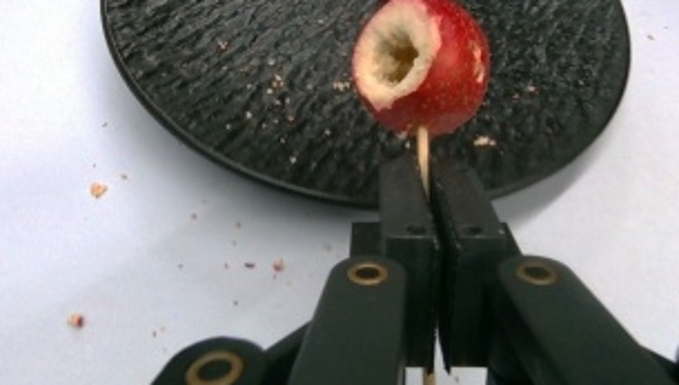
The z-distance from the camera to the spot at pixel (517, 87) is 0.180 m.
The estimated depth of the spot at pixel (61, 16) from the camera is 0.200 m.
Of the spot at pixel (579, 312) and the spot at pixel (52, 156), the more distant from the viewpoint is the spot at pixel (52, 156).
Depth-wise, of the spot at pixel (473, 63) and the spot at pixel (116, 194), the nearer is the spot at pixel (473, 63).
